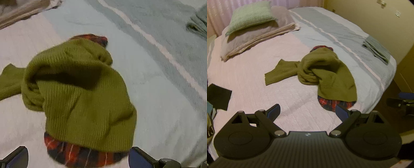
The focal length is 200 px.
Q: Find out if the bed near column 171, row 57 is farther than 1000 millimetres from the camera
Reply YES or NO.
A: NO
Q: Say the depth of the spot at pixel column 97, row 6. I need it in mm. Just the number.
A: 873
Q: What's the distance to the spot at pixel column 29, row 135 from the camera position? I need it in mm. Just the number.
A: 481
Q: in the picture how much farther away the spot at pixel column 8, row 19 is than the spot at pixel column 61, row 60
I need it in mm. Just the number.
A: 357
